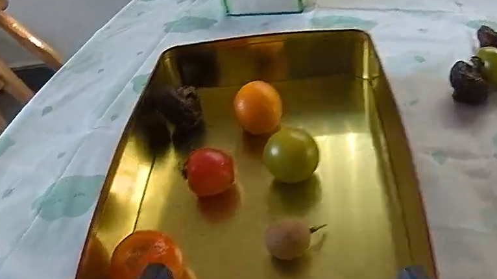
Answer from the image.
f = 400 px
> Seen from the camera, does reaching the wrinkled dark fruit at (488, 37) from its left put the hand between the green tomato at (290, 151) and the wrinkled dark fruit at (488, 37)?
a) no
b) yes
b) yes
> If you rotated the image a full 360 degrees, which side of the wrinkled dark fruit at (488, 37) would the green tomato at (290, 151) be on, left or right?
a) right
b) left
b) left
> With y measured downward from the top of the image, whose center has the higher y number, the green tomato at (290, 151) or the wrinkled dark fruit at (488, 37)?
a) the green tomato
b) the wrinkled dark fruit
a) the green tomato
